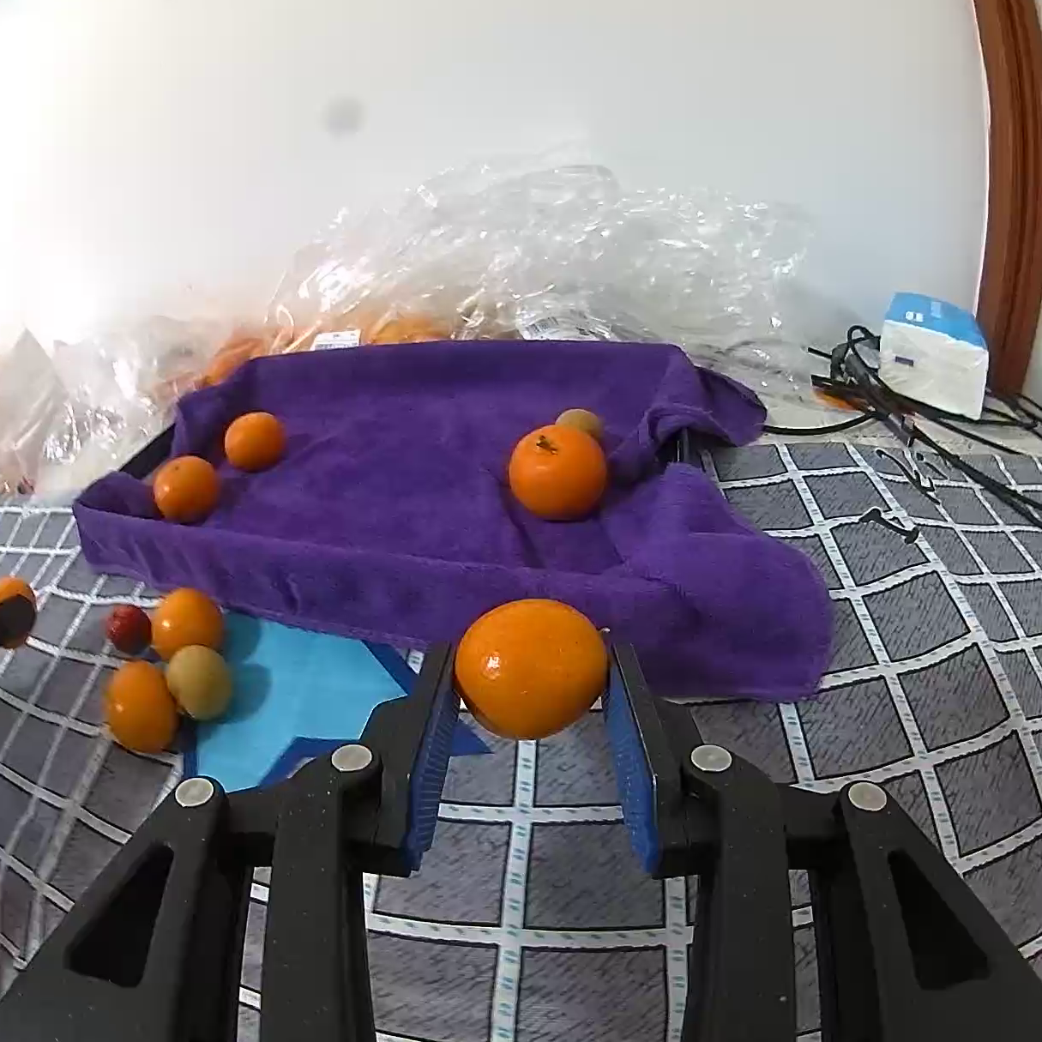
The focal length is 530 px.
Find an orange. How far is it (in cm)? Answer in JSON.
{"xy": [532, 661], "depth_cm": 10.1}
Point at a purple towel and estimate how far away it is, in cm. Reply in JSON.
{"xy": [389, 530], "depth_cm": 23.5}
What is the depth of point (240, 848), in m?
0.060
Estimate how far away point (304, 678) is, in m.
0.179
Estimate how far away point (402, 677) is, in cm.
17.8
